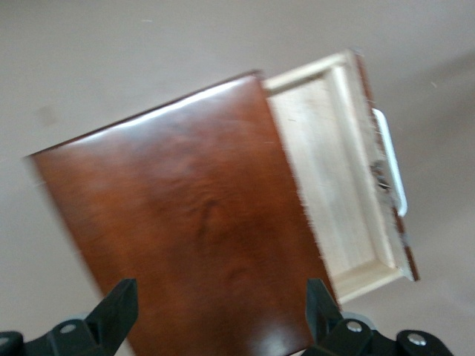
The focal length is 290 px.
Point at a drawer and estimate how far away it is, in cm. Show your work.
Location: (320, 101)
Edges: (310, 63), (380, 286)
Apparent size = sqrt((380 - 310)**2 + (286 - 63)**2) = 234 px
Physical size ~ 32.4 cm
Distance = focal length * physical size / apparent size = 290 * 32.4 / 234 = 40.2 cm
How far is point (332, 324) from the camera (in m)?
0.113
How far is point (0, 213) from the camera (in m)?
0.495
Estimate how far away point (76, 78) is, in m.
0.470
